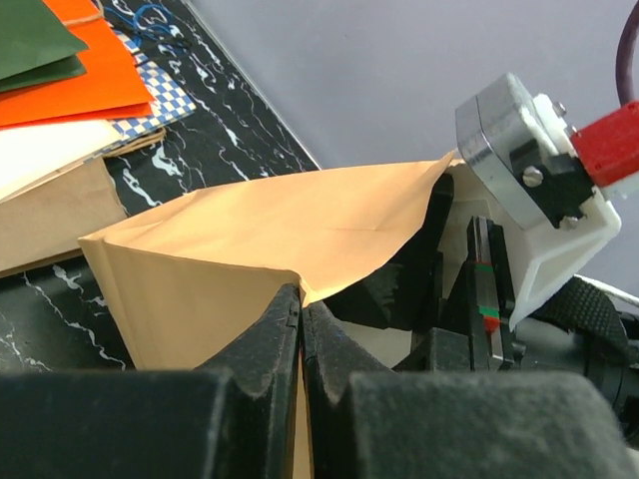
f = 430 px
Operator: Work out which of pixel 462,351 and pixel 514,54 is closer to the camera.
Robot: Pixel 462,351
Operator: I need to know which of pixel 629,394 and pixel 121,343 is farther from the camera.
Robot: Pixel 121,343
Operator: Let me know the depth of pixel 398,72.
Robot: 0.625 metres
